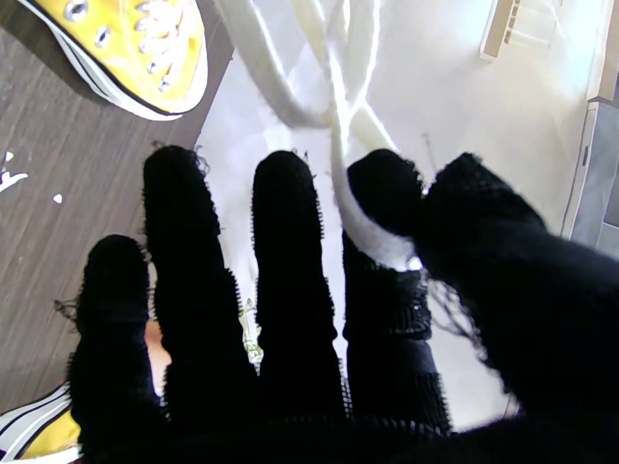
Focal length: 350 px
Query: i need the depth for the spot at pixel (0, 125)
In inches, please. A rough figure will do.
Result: Around 5 in.
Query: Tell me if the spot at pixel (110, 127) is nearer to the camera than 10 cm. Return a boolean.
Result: False
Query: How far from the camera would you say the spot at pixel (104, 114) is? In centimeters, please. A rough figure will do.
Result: Around 23 cm.
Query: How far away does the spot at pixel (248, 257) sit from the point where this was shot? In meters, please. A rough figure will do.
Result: Around 0.49 m.
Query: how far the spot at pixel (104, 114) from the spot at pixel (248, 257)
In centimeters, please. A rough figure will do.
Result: Around 29 cm.
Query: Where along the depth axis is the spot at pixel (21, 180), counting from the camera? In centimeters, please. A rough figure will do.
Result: Around 17 cm.
